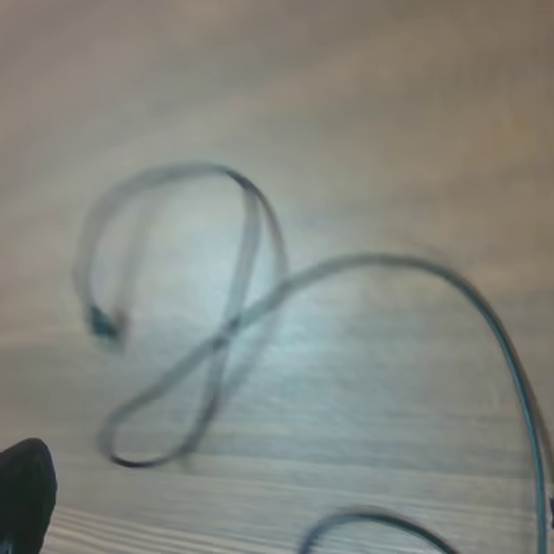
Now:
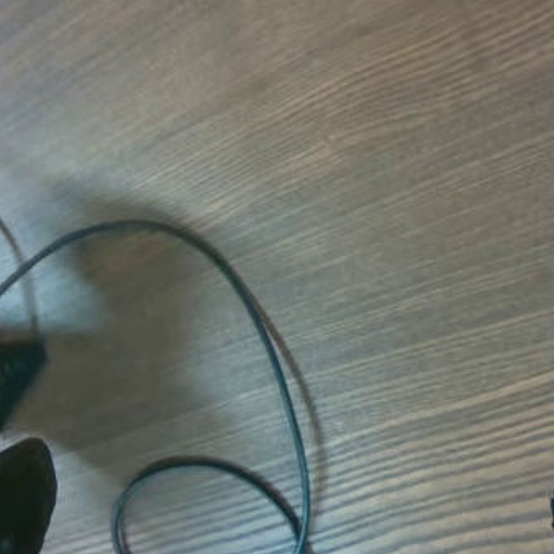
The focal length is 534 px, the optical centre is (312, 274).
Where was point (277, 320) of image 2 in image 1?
[552, 416]
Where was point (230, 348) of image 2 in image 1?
[485, 426]
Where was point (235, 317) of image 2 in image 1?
[501, 395]
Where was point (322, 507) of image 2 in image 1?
out of view
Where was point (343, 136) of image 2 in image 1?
out of view
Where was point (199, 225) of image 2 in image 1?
[487, 286]
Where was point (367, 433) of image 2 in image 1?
out of view
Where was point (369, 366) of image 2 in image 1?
out of view
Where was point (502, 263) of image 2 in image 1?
out of view
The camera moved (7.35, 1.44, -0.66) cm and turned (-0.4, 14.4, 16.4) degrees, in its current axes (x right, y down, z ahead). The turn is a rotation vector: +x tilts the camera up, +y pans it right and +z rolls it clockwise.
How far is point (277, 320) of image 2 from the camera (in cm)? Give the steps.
Match in image 1: (552, 416)
Lens distortion: small
Corrected for the turn = (552, 416) rotated by (0.4, -14.4, -16.4) degrees = (432, 351)
Parallax in x = 432 - 277 = 155 px
Pixels from centre = 432 - 312 = 120 px
Depth = (focal length × move right - pixels from centre × move ahead) / parallax = (534 × 7.35 - 120 × (-0.66)) / 155 = (3924.9 - (-79.2)) / 155 = 4004.1 / 155 = 25.8 cm
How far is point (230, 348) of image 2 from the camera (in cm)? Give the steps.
Match in image 1: (485, 426)
Lens distortion: small
Corrected for the turn = (485, 426) rotated by (0.4, -14.4, -16.4) degrees = (379, 380)
Parallax in x = 379 - 230 = 149 px
Pixels from centre = 379 - 312 = 67 px
Depth = (focal length × move right - pixels from centre × move ahead) / parallax = (534 × 7.35 - 67 × (-0.66)) / 149 = (3924.9 - (-44.22)) / 149 = 3969.12 / 149 = 26.6 cm
